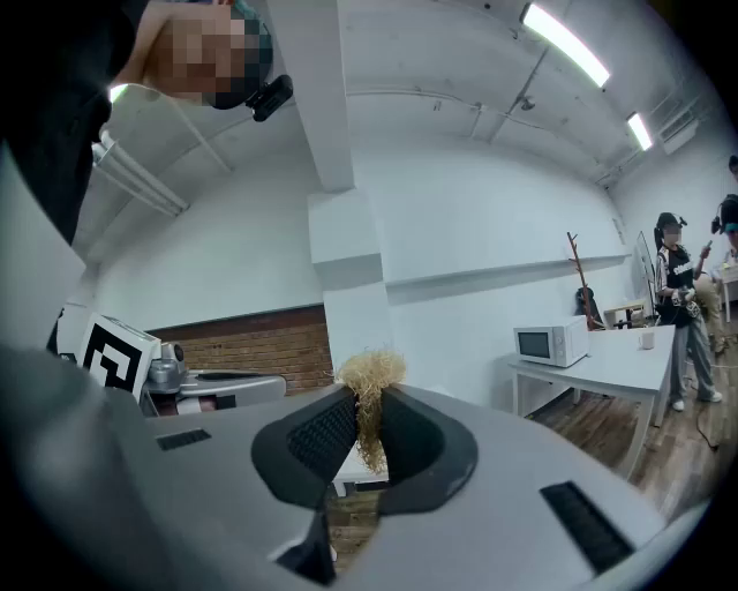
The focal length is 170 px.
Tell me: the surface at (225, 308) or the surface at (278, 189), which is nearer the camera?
surface at (225, 308)
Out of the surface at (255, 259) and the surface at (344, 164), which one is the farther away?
surface at (255, 259)
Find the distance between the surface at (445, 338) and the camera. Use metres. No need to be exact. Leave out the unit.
1.21
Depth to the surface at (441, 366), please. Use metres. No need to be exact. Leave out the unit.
1.17
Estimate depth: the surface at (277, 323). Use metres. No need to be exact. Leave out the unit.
1.23
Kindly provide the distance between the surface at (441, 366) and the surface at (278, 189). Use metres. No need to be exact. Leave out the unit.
1.97
